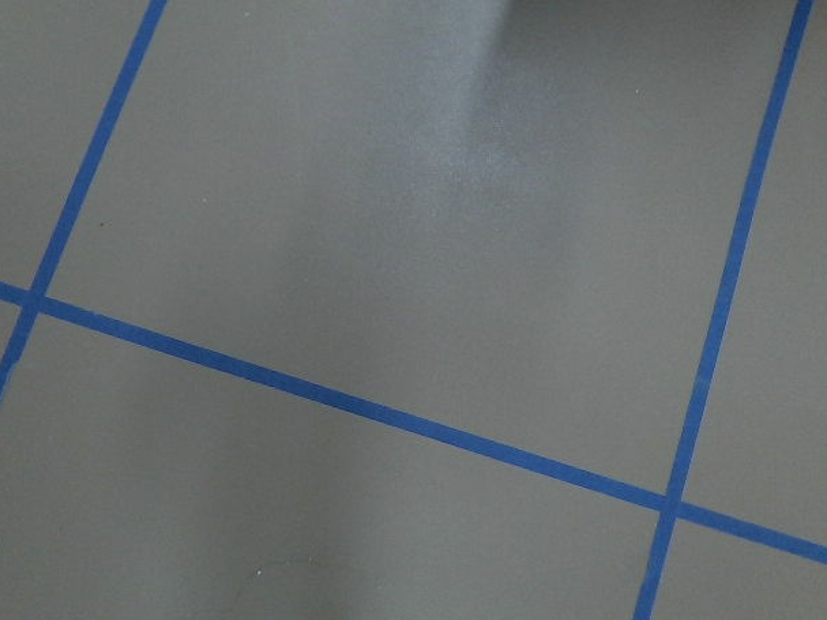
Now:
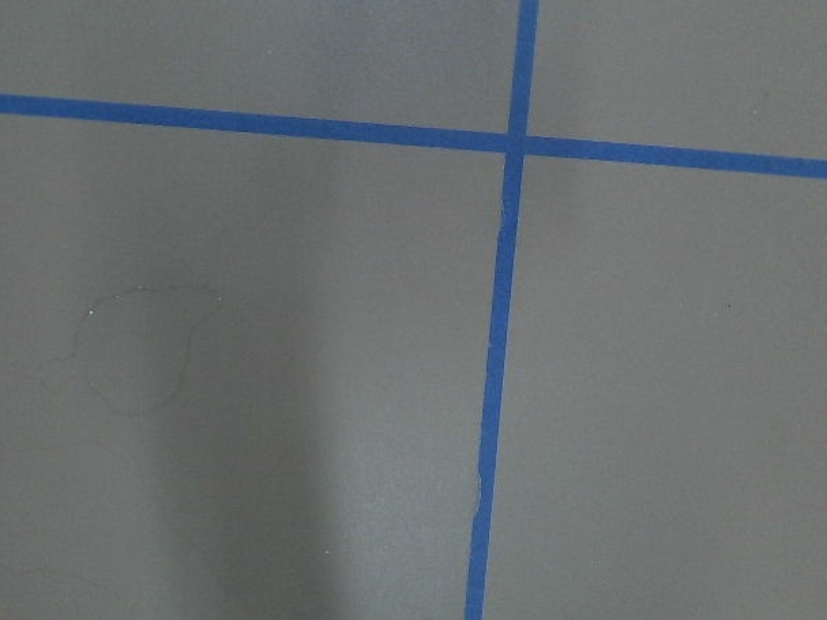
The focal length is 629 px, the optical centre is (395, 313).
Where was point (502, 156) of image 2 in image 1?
[656, 514]
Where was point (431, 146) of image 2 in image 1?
[597, 492]
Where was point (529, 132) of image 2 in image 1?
[683, 498]
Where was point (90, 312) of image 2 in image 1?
[257, 574]
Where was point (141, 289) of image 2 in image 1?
[309, 562]
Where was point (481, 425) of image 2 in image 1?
out of view
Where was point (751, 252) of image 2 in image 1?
out of view
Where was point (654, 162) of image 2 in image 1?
[787, 550]
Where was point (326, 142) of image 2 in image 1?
[506, 467]
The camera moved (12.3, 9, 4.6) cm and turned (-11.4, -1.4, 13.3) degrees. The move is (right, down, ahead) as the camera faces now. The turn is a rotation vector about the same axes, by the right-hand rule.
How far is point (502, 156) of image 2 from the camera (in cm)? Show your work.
Match in image 1: (656, 514)
Lens distortion: small
Corrected for the turn = (656, 514) rotated by (11.4, 1.4, -13.3) degrees = (690, 321)
Shift in x = 690 - 502 = 188 px
Pixels from centre = 690 - 395 = 295 px
Depth = (focal length * move right - pixels from centre * move ahead) / shift = (629 * 12.3 - 295 * 4.6) / 188 = (7736.7 - 1357) / 188 = 6379.7 / 188 = 33.9 cm
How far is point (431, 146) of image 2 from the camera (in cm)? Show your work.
Match in image 1: (597, 492)
Lens distortion: small
Corrected for the turn = (597, 492) rotated by (11.4, 1.4, -13.3) degrees = (629, 313)
Shift in x = 629 - 431 = 198 px
Pixels from centre = 629 - 395 = 234 px
Depth = (focal length * move right - pixels from centre * move ahead) / shift = (629 * 12.3 - 234 * 4.6) / 198 = (7736.7 - 1076.4) / 198 = 6660.3 / 198 = 33.6 cm
